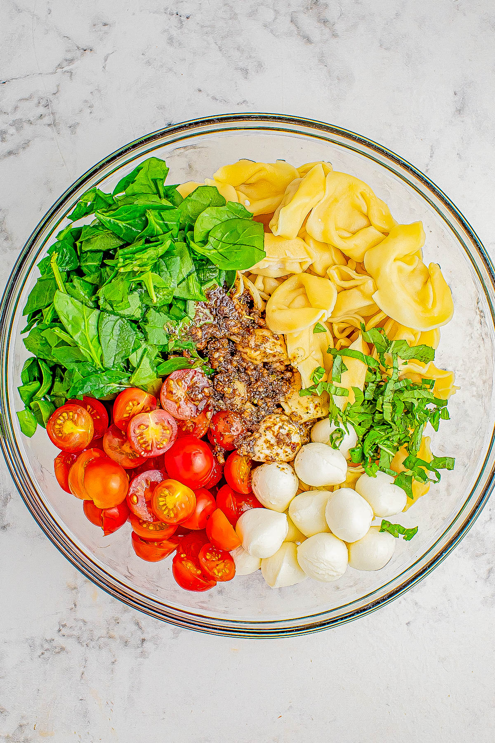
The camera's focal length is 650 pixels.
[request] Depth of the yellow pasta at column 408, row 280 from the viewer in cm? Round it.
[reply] 32
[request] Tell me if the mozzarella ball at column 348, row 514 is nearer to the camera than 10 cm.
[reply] No
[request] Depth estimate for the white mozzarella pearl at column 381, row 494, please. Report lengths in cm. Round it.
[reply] 32
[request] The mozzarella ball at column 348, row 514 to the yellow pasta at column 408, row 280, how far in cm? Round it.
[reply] 12
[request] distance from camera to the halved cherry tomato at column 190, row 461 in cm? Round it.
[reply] 31
